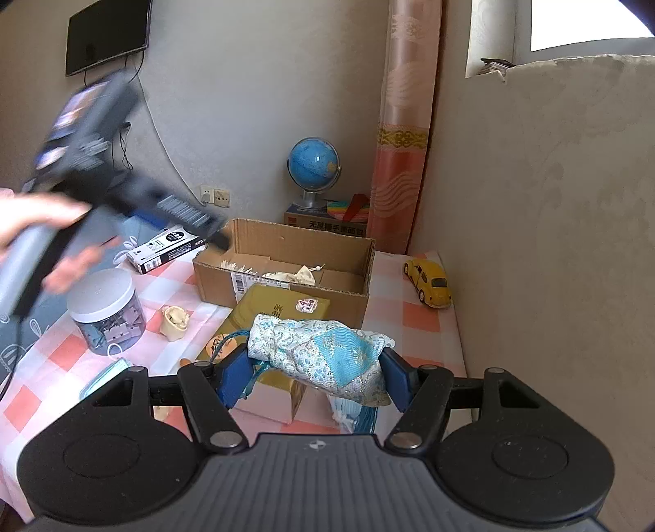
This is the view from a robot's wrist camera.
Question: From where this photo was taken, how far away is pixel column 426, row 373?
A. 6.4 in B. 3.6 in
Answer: B. 3.6 in

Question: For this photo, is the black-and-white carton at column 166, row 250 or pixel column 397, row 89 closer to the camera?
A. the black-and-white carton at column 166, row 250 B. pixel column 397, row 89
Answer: A. the black-and-white carton at column 166, row 250

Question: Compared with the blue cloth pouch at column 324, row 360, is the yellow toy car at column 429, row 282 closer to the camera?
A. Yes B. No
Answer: B. No

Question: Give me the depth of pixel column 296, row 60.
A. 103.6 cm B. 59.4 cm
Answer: A. 103.6 cm

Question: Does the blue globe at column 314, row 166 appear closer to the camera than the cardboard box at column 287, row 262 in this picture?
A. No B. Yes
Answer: A. No

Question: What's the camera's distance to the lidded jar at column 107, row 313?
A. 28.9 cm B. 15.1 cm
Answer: A. 28.9 cm

